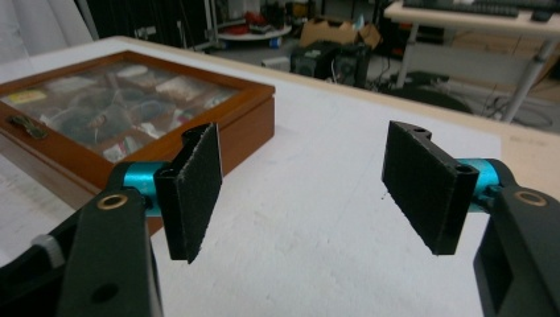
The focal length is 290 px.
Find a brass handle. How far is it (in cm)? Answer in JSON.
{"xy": [21, 120], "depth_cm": 24.4}
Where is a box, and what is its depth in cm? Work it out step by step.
Pixel: (324, 29)
Opposite edges: (303, 32), (378, 33)
Apparent span = sqrt((378 - 303)^2 + (33 - 32)^2) = 75 px
True span: about 65.2 cm
Depth = focal length * true span / apparent span = 290 * 65.2 / 75 = 252.1 cm
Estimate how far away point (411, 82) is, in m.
2.120
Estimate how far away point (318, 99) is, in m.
0.428
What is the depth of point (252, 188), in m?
0.273
